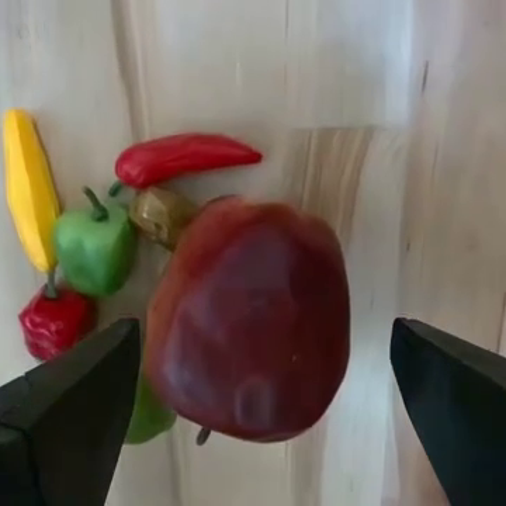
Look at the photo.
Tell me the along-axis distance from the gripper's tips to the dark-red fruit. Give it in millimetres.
17

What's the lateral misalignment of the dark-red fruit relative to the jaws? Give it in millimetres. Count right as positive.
-3

